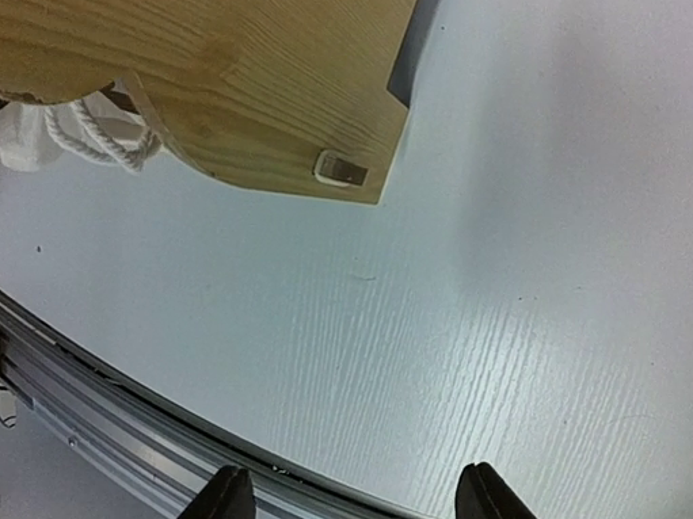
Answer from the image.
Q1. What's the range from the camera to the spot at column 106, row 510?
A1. 41.0 cm, roughly.

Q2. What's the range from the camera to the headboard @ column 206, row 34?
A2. 11.6 cm, roughly.

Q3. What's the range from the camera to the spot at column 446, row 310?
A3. 27.0 cm, roughly.

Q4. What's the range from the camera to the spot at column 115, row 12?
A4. 8.9 cm, roughly.

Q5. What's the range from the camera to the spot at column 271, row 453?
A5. 32.8 cm, roughly.

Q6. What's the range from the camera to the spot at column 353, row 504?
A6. 30.3 cm, roughly.

